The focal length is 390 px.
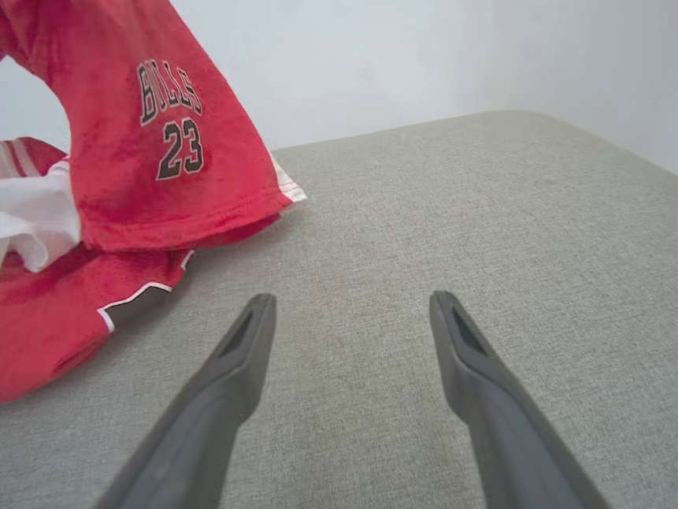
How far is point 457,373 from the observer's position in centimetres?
8.4

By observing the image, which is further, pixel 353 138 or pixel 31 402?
pixel 353 138

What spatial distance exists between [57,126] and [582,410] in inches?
29.04

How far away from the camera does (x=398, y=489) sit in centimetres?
15.3

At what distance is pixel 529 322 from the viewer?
20.1 centimetres

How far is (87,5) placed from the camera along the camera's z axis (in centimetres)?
19.1

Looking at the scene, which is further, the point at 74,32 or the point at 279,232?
the point at 279,232

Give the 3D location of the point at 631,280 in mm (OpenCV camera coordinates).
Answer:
(173, 15, 214)

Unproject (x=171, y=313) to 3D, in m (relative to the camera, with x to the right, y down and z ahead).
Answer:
(-0.103, 0.037, 0.243)

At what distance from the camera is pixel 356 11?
1.882 ft

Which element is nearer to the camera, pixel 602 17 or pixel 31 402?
pixel 31 402

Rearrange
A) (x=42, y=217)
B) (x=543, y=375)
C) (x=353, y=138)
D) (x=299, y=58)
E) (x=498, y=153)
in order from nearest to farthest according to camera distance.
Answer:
(x=543, y=375)
(x=42, y=217)
(x=498, y=153)
(x=353, y=138)
(x=299, y=58)

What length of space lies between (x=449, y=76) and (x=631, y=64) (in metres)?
0.320

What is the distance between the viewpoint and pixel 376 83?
62.4 cm

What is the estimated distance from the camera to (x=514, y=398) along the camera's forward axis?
0.071 metres

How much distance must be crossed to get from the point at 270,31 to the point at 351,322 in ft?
1.677

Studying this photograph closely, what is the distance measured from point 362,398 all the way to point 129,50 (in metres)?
0.207

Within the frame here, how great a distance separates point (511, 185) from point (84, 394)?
325mm

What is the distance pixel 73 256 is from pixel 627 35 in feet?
2.656

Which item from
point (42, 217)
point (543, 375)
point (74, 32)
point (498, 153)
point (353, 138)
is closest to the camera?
point (543, 375)

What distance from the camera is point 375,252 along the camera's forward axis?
262 millimetres

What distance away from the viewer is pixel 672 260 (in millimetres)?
223

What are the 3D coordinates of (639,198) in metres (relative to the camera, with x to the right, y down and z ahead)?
(0.228, -0.043, 0.280)
